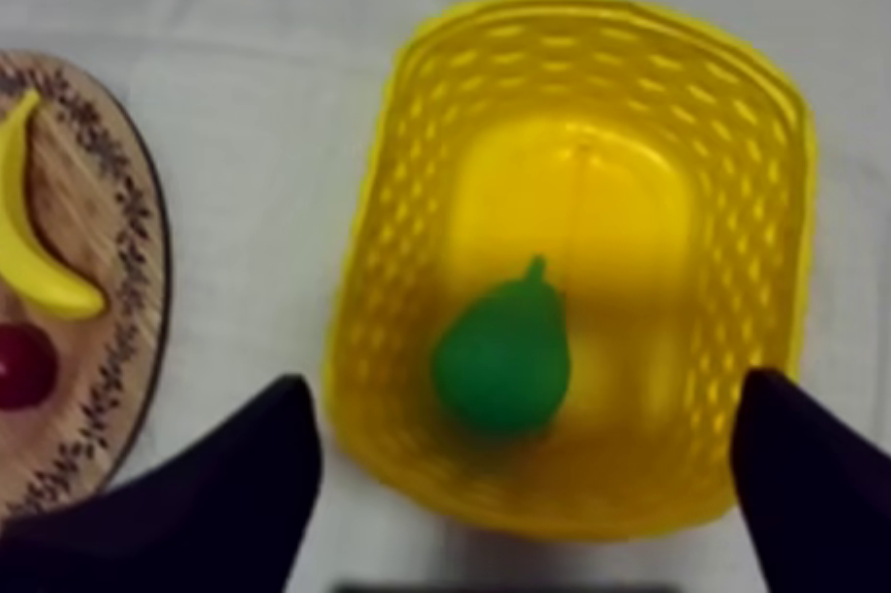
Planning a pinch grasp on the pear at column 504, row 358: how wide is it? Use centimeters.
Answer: 6.6 centimeters
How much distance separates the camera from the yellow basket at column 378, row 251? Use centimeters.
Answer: 30.4 centimeters
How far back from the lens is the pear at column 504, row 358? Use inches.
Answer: 12.5 inches
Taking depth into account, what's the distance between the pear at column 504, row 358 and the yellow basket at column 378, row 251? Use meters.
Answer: 0.070 meters
